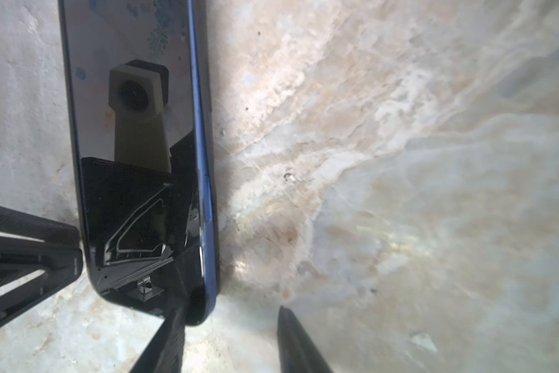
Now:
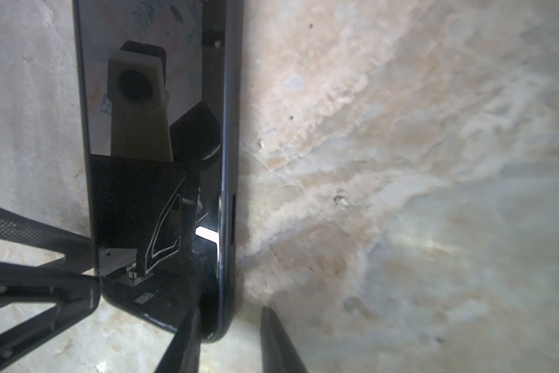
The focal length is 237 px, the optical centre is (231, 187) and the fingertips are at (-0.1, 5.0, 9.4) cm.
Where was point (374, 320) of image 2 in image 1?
[322, 279]
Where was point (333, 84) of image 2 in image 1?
[279, 80]
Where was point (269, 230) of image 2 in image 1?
[232, 208]
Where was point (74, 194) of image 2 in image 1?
[56, 187]
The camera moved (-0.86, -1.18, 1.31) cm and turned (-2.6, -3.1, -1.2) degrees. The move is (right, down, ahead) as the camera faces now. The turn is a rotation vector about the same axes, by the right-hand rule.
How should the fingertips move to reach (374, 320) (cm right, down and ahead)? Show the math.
Match in image 1: (322, 279)
Lens distortion: small
Without the rotation = (322, 279) rotated by (2.6, 3.1, 1.2) degrees = (333, 271)
Disparity in y = 271 - 320 = -49 px
Pixels from centre = 271 - 187 = 84 px
Depth = (focal length · move down - pixels from centre · move ahead) / disparity = (237 · (-1.18) - 84 · 1.31) / (-49) = (-279.66 - 110.04) / (-49) = -389.7 / (-49) = 8.0 cm
Right of the camera ≈ 4.8 cm
Down from the camera ≈ 4.2 cm
From the fingertips = (right, down, depth) - fingertips = (4.8, 4.2, 8.0) - (-0.1, 5.0, 9.4) = (4.9, -0.8, -1.4) cm
Would the fingertips close on that exact spot? maybe
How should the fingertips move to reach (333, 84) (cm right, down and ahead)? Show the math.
Match in image 1: (279, 80)
Lens distortion: small
Without the rotation = (279, 80) rotated by (2.6, 3.1, 1.2) degrees = (296, 66)
Disparity in x = 296 - 333 = -37 px
Pixels from centre = 296 - 231 = 65 px
Depth = (focal length · move right - pixels from centre · move ahead) / disparity = (237 · (-0.86) - 65 · 1.31) / (-37) = (-203.82 - 85.15) / (-37) = -288.97 / (-37) = 7.8 cm
Right of the camera ≈ 3.4 cm
Down from the camera ≈ -3.2 cm
From the fingertips = (right, down, depth) - fingertips = (3.4, -3.2, 7.8) - (-0.1, 5.0, 9.4) = (3.5, -8.2, -1.6) cm
Would the fingertips close on that exact spot? no
